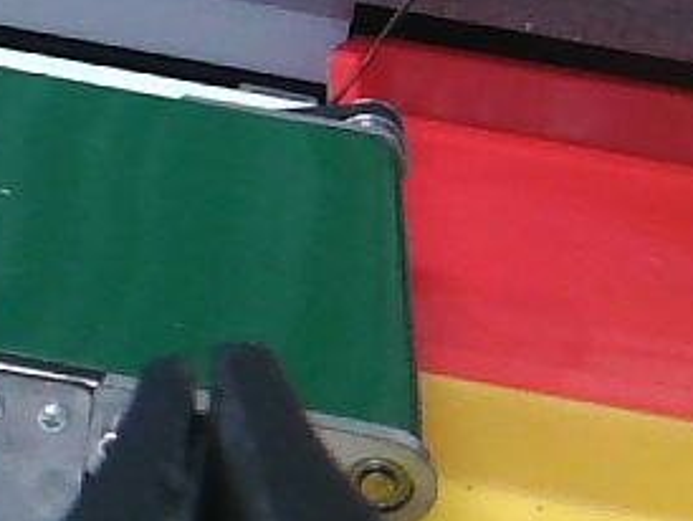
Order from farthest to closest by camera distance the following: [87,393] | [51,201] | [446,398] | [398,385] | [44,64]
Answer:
1. [44,64]
2. [446,398]
3. [51,201]
4. [398,385]
5. [87,393]

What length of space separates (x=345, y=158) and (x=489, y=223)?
0.137 meters

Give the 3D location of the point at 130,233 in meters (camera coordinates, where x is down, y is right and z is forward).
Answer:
(-0.007, -0.060, 0.344)

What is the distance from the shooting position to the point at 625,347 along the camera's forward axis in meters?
0.473

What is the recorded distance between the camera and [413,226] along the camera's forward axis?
0.514 meters

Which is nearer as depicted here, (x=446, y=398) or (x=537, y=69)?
(x=446, y=398)

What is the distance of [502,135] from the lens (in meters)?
0.601

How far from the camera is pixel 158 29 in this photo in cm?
58.8

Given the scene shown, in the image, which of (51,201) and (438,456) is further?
(438,456)

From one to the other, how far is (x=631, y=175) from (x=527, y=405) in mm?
232

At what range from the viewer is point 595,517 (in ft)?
1.289

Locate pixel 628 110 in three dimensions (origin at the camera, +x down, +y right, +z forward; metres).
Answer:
(-0.071, 0.130, 0.596)

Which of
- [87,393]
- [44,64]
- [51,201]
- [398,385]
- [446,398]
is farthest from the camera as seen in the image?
[44,64]

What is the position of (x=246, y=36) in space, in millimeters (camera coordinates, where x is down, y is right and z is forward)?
(-107, -47, 588)

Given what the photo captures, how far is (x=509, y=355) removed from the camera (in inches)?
17.86

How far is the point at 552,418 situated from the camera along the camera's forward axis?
390mm

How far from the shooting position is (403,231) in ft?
1.245

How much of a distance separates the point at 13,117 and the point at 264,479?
317mm

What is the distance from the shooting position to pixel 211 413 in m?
0.100

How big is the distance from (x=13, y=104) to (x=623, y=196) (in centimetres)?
29.4

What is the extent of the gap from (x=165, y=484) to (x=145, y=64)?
53.0 cm

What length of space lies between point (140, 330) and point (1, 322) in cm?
3.4
